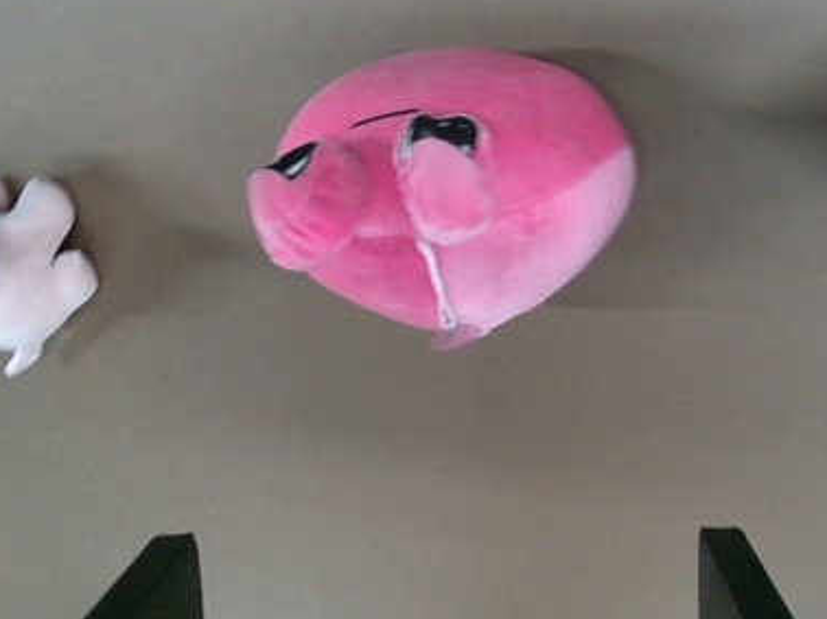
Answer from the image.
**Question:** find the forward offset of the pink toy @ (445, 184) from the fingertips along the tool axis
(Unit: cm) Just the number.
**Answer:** 16.1

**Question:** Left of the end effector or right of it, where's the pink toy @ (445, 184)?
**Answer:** left

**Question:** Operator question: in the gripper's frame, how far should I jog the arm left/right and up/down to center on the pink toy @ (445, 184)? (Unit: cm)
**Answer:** 1.1 to the left, 6.1 up

